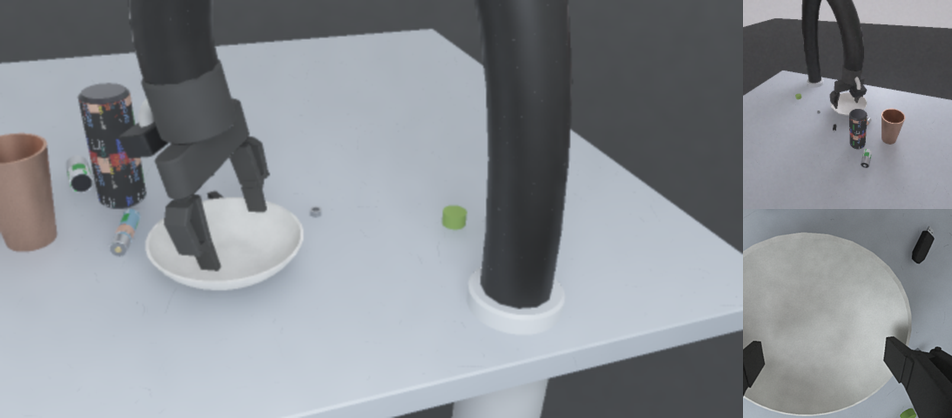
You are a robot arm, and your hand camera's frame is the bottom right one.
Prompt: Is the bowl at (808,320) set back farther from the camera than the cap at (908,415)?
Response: no

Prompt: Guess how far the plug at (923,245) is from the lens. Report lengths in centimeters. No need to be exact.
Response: That's 12 cm.

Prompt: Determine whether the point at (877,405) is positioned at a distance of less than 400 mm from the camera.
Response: yes

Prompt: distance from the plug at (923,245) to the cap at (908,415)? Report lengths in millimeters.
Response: 262 mm

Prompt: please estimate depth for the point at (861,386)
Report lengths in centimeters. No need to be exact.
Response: 14 cm, roughly.

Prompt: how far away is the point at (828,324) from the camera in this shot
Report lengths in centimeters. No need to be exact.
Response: I'd say 13 cm.

